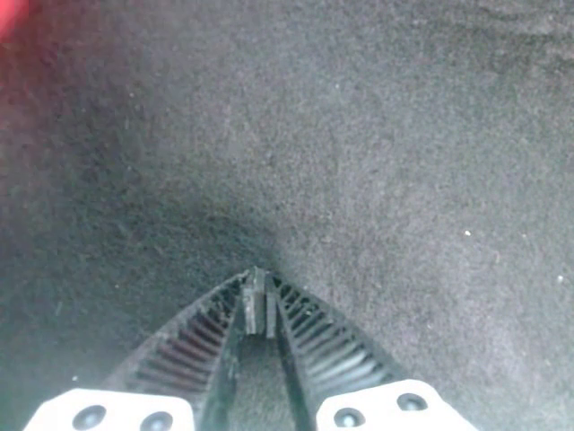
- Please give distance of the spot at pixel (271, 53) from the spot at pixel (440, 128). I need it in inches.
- Around 2.4 inches
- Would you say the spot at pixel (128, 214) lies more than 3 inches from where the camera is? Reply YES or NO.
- YES
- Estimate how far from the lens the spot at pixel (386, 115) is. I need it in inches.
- Around 5.2 inches
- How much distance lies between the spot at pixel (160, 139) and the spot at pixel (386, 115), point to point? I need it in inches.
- Around 2.9 inches
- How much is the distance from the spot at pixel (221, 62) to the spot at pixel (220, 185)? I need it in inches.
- Around 1.5 inches
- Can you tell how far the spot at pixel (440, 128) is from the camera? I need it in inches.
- Around 5.2 inches
